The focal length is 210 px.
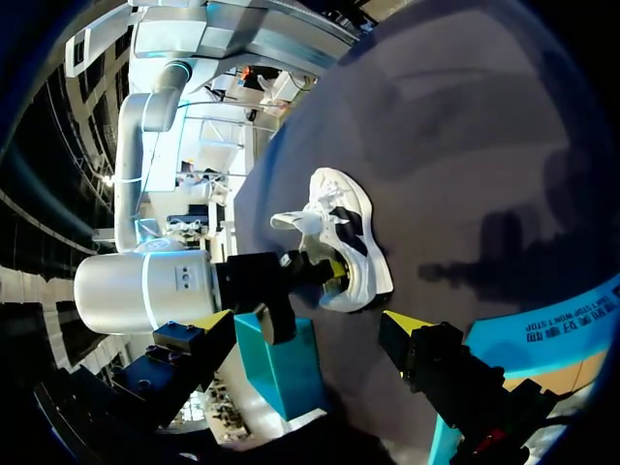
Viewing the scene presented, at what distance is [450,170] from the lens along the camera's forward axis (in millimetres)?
234

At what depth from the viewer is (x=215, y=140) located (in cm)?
294.9

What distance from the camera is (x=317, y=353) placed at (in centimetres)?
51.0

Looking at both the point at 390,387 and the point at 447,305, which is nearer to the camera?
the point at 447,305

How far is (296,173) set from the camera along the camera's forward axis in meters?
0.576

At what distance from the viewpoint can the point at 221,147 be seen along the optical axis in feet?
11.444

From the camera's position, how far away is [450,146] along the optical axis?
0.747 feet

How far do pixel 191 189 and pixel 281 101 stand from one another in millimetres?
2462

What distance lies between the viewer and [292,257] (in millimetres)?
241

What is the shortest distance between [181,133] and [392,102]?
7.132 ft

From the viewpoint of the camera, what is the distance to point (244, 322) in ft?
1.970

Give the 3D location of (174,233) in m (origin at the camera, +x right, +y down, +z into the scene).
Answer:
(-2.893, -0.075, 3.779)

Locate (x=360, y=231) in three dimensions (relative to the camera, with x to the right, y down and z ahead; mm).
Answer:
(89, -11, 338)

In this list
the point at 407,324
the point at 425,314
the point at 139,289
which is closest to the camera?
the point at 407,324

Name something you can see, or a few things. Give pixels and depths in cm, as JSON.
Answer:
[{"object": "shoe", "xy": [344, 243], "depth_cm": 31.1}]

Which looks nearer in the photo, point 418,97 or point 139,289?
point 139,289

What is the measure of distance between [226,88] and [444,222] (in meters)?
3.336

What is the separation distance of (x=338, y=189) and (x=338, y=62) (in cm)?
39.0
